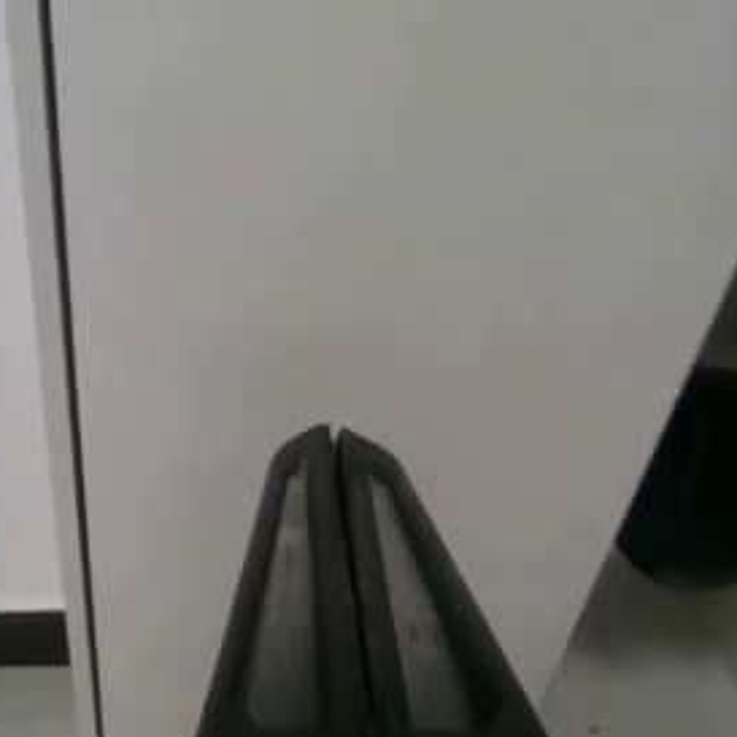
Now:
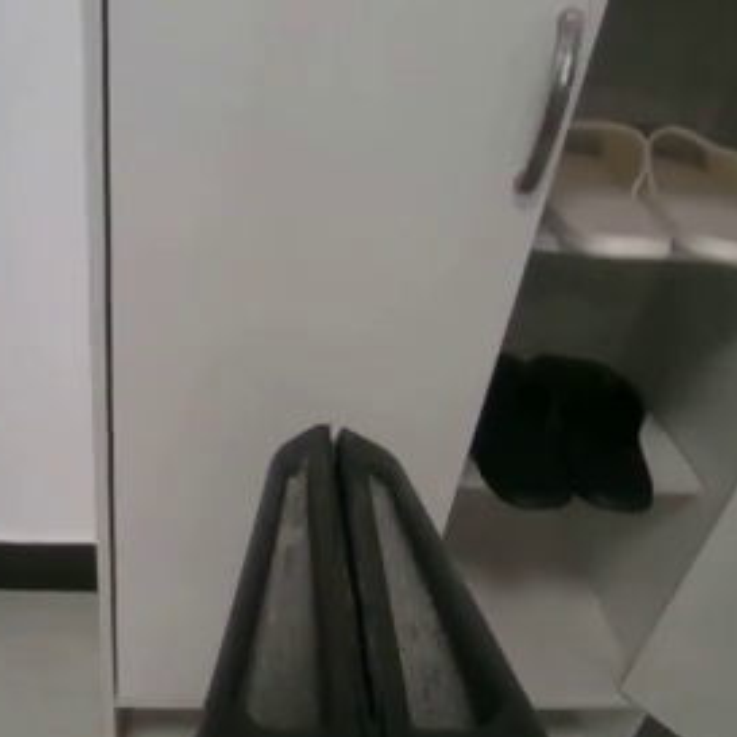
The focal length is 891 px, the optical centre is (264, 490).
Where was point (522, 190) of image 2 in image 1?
out of view
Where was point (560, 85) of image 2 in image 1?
out of view
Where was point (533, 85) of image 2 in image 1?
out of view
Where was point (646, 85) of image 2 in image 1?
out of view
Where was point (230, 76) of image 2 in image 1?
out of view
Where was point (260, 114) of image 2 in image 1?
out of view
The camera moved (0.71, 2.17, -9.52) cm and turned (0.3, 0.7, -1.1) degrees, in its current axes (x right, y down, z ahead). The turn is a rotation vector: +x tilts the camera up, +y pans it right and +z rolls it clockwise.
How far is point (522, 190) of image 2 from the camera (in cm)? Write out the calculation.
In image 1: out of view, so can't triangulate
Estimated depth ≈ 22.3 cm
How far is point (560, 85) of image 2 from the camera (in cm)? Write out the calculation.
In image 1: out of view, so can't triangulate
Estimated depth ≈ 20.7 cm
